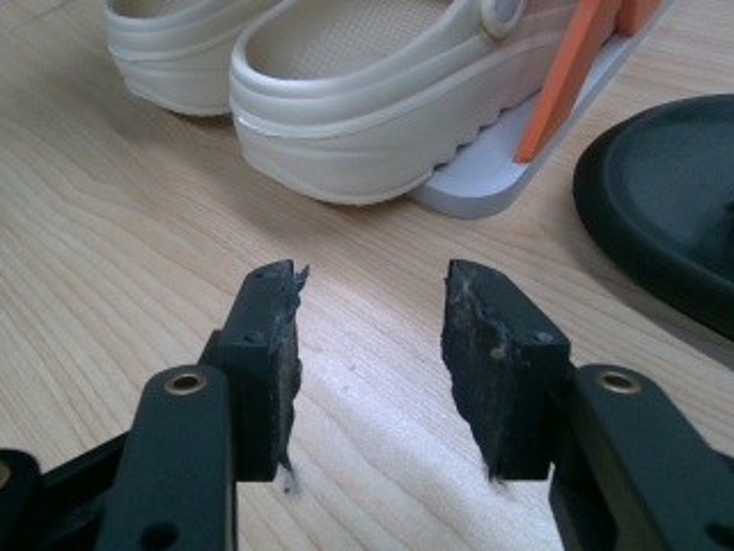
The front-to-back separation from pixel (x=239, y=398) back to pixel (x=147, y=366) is 11cm.
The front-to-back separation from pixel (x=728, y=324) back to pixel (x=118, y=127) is 12cm.
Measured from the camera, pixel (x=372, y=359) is 18cm away.
